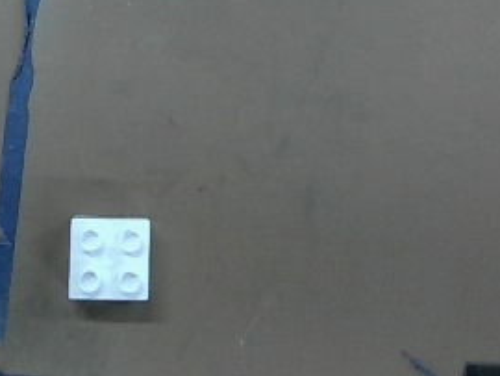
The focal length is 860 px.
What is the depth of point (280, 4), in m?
0.37
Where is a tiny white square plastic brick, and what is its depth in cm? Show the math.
Location: (110, 247)
Edge pixels: (109, 217), (109, 300)
Size in pixels = 300 − 217 = 83 px
Actual size ≈ 3.3 cm
Distance = focal length × actual size / size in pixels = 860 × 3.3 / 83 = 34.2 cm
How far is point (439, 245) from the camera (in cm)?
36.2
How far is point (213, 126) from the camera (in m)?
0.37
